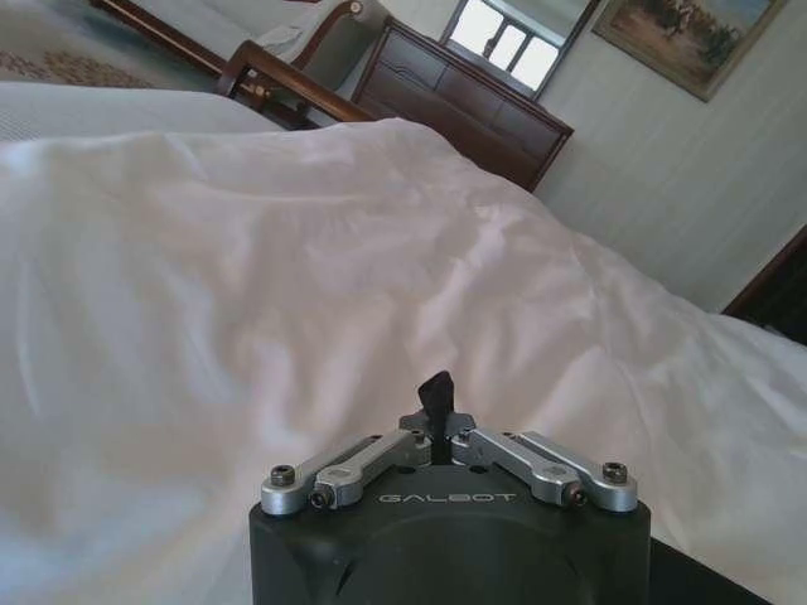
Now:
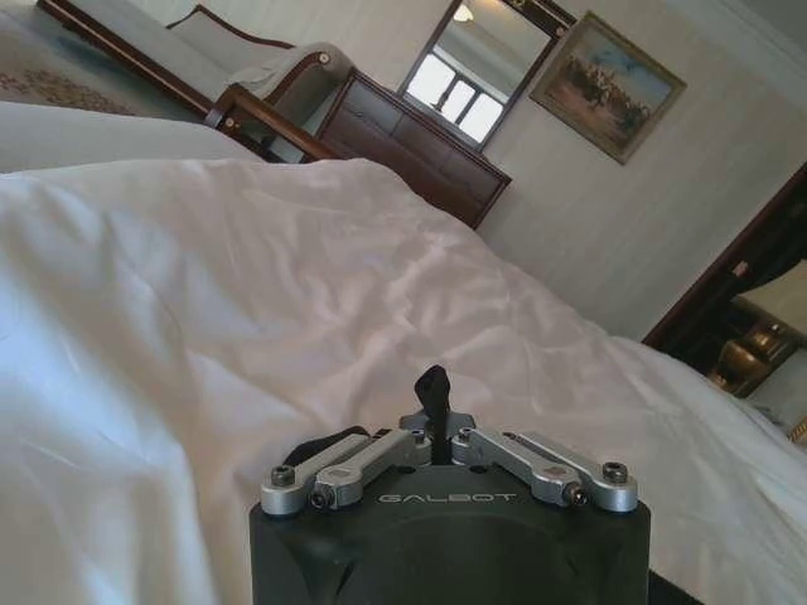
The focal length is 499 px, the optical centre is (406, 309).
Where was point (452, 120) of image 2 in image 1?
[502, 67]
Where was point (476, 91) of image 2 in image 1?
[527, 35]
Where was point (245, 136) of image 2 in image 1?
[278, 104]
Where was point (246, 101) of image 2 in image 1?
[262, 62]
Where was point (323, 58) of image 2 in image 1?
[354, 7]
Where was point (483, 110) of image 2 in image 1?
[537, 55]
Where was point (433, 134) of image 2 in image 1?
[481, 85]
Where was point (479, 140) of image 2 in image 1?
[534, 88]
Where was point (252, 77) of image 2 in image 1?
[280, 38]
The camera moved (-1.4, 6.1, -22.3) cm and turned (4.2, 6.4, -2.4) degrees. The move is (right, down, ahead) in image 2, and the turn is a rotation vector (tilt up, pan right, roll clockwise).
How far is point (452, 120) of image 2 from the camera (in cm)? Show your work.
Same point in image 1: (502, 67)
Lens distortion: small
With the camera's turn undone = (502, 67) rotated by (-4.2, -6.4, 2.4) degrees = (452, 117)
Disparity in y = 117 - 120 = -3 px, too small to triangulate
Depth ≈ 331.7 cm
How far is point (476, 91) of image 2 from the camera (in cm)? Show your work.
Same point in image 1: (527, 35)
Lens distortion: small
With the camera's turn undone = (527, 35) rotated by (-4.2, -6.4, 2.4) degrees = (476, 90)
Disparity in y = 90 - 91 = -1 px, too small to triangulate
Depth ≈ 325.5 cm
